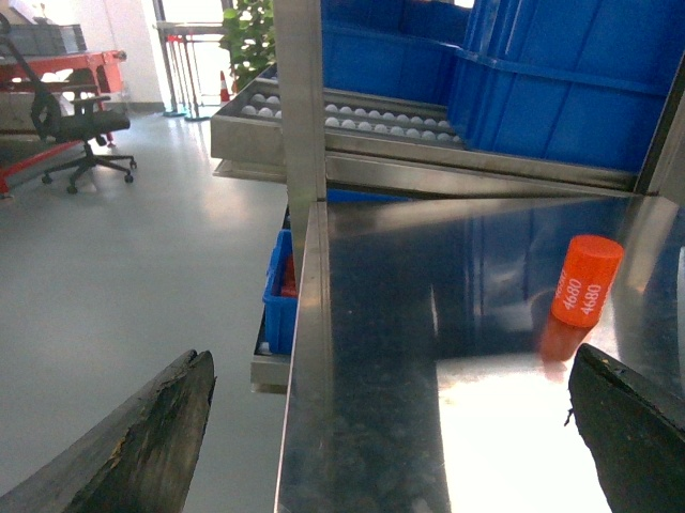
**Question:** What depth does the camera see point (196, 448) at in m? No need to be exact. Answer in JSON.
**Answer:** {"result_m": 0.10}

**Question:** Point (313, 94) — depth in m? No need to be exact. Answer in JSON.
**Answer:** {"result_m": 0.64}

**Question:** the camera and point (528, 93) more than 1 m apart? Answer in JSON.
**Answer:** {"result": false}

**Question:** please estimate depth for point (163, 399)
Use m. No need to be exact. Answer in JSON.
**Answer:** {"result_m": 0.08}

